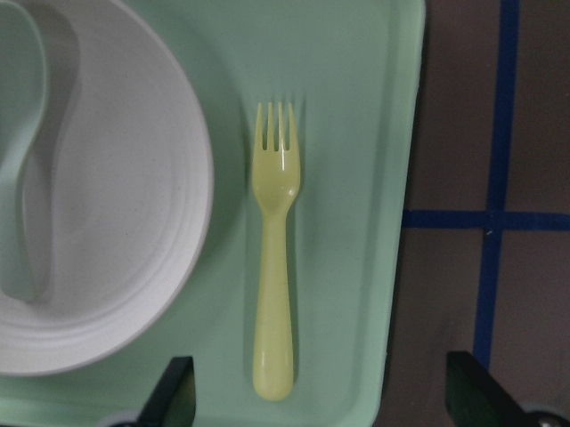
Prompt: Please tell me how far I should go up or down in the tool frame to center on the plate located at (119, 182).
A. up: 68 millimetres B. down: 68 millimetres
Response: A. up: 68 millimetres

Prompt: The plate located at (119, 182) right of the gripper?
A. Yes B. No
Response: B. No

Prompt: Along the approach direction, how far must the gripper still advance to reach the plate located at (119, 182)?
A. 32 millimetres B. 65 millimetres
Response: B. 65 millimetres

